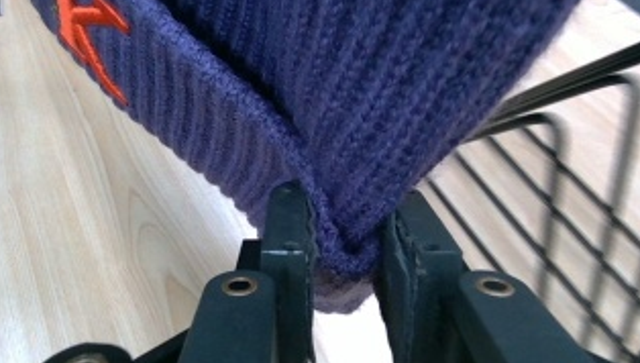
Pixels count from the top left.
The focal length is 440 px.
The z-distance from the camera to point (380,241) is 91 mm.
The real-world distance between point (624,270) and point (561,319) is approximately 59 mm.
Point (11,209) appears at a camera distance of 295 mm.
Point (451,74) has a depth from the camera of 66 mm.
The camera sees point (1,1) at a depth of 403 mm.
